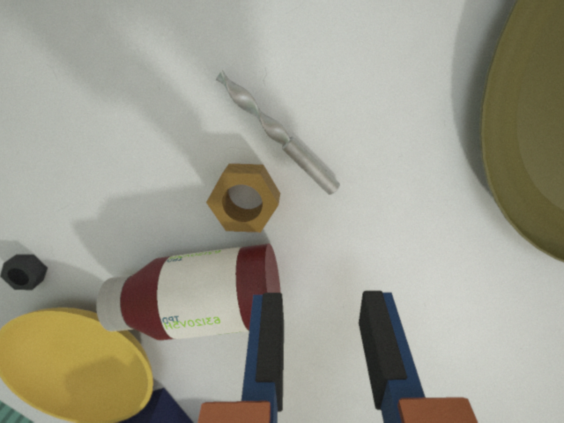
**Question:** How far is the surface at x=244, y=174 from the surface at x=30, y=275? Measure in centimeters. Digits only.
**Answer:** 14.8

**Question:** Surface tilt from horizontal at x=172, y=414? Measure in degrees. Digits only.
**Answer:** 90

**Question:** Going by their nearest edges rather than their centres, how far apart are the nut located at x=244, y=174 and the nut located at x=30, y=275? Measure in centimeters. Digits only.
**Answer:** 12.0

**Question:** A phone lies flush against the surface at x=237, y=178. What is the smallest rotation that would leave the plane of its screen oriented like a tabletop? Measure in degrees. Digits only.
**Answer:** 1

